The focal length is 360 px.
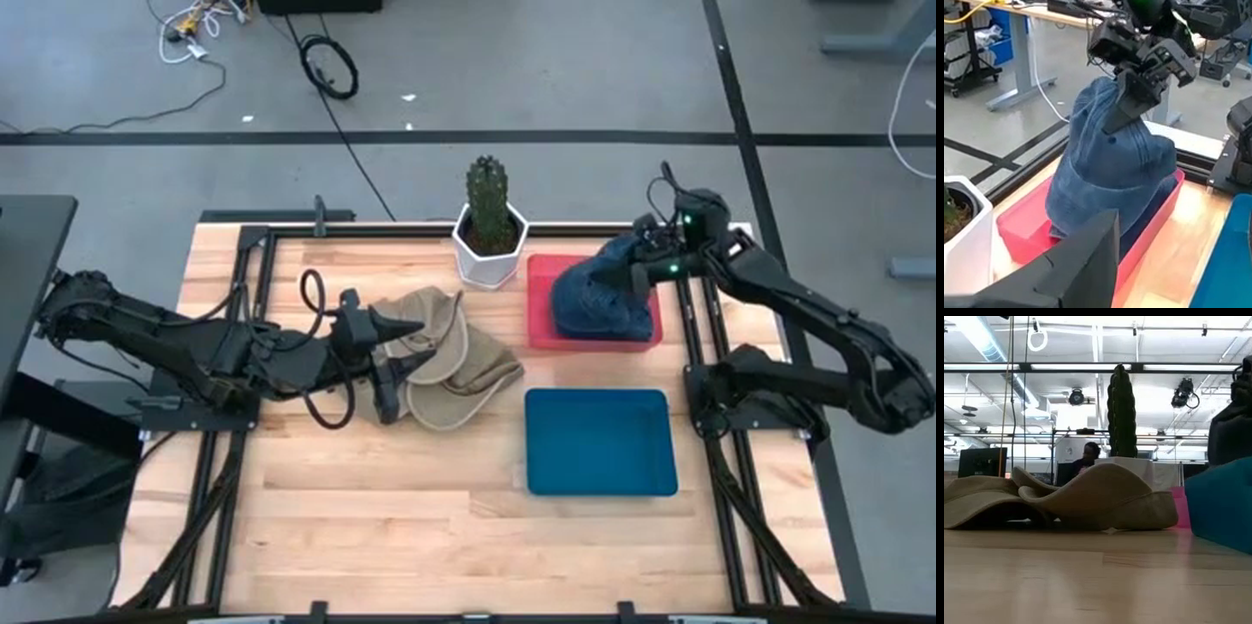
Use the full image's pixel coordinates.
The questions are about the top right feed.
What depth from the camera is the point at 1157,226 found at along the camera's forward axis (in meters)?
0.556

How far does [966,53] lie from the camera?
3.196m

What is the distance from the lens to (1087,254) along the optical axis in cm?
7.5

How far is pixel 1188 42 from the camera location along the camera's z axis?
0.507 m

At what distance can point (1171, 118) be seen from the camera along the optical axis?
9.124 feet

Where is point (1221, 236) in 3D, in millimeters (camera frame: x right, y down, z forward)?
(186, 125, 523)

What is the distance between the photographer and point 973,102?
313.3 cm

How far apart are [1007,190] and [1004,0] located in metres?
2.104

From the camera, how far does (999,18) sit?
137.56 inches

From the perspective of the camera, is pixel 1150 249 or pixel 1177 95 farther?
pixel 1177 95

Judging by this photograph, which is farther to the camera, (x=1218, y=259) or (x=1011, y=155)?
(x=1011, y=155)

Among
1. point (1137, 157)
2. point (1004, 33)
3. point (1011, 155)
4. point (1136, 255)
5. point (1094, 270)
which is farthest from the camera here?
point (1004, 33)

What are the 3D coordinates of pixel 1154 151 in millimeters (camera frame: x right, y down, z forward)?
(72, -3, 450)

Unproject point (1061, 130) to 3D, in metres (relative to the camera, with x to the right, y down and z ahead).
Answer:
(-0.261, -0.172, 2.756)

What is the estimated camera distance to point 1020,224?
0.540 m

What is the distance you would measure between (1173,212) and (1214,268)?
14.0cm

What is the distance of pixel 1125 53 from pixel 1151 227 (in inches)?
9.86

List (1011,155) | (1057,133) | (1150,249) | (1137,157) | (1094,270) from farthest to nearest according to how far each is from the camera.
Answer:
(1057,133)
(1011,155)
(1150,249)
(1137,157)
(1094,270)

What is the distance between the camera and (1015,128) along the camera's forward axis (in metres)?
2.766

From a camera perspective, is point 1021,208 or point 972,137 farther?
point 972,137

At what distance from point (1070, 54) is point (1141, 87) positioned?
3.733 meters

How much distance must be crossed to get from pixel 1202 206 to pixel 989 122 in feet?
8.024

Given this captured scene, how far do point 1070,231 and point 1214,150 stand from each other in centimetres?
41.9
